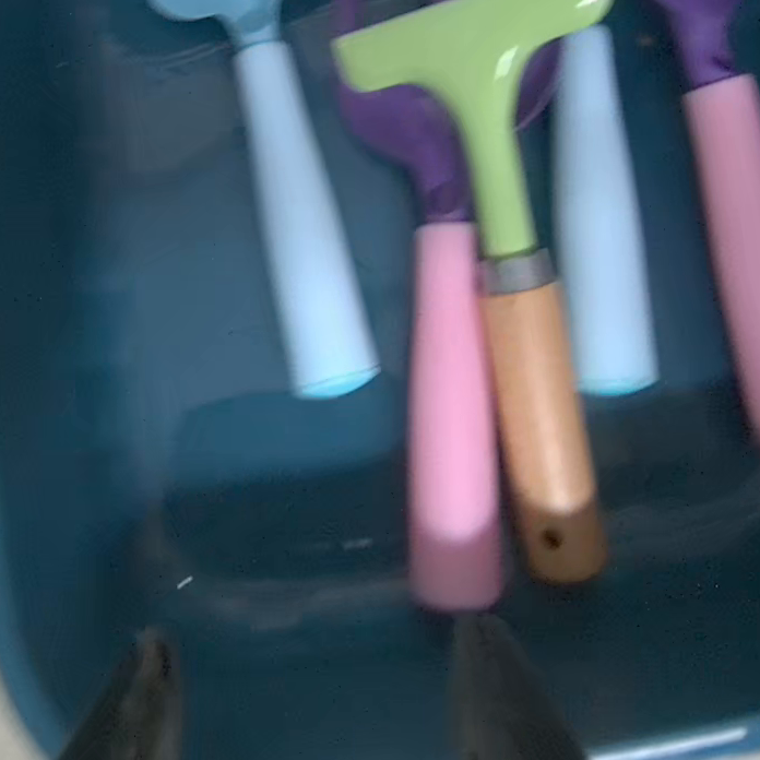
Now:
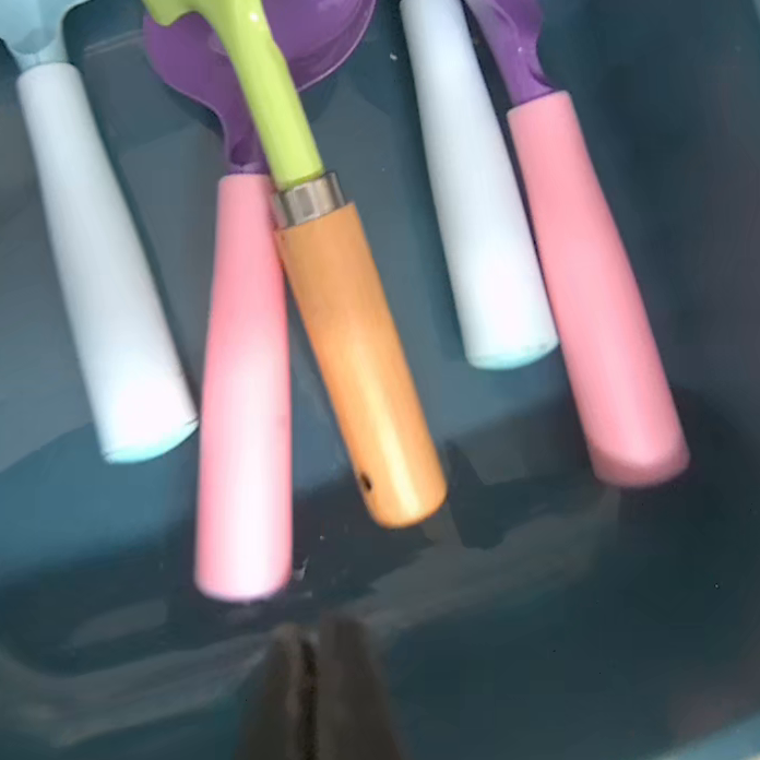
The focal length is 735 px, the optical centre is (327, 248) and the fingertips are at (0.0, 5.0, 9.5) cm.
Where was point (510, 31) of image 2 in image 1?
[695, 17]
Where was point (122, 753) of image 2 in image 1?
[306, 649]
